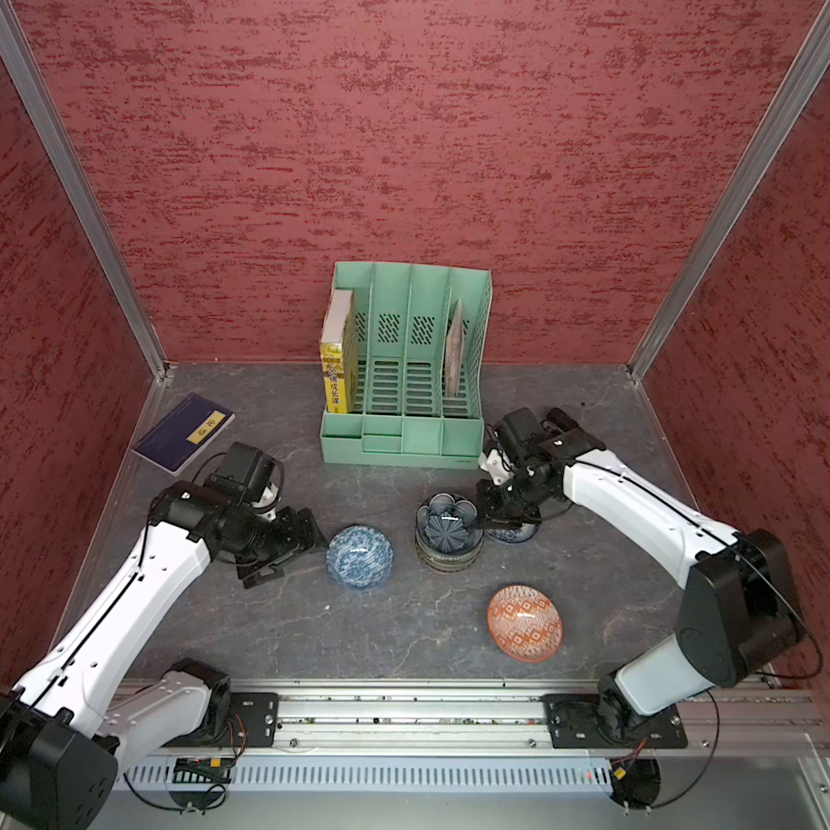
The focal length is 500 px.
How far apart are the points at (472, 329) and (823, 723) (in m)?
0.901
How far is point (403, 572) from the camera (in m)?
0.906
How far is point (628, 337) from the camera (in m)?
1.209
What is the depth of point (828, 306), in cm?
75.0
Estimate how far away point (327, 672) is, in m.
0.801
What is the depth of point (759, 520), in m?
0.878
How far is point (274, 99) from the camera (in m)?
0.809
